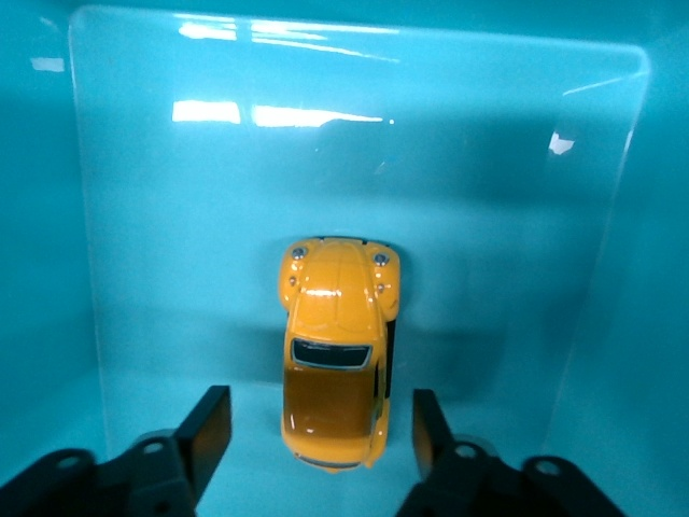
sideways and vertical correction to aim the gripper at the car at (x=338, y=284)? Reply in plain English. Answer: Translate 0.007 meters to the right and 0.054 meters up.
sideways and vertical correction to aim the gripper at the teal bin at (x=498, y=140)? Reply in plain English. Answer: Translate 0.068 meters to the right and 0.109 meters up.
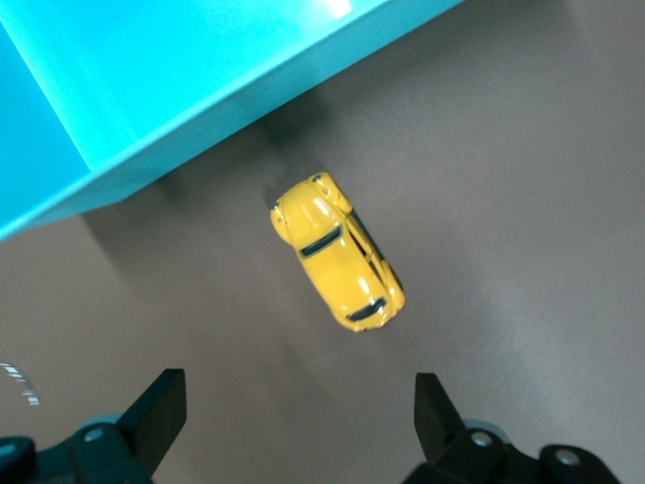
sideways and vertical correction to aim the gripper at the teal bin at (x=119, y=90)? Reply in plain English. Answer: Translate 0.127 meters to the left and 0.157 meters up.
sideways and vertical correction to aim the gripper at the yellow beetle car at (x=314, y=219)? Reply in plain English. Answer: Translate 0.004 meters to the right and 0.072 meters up.
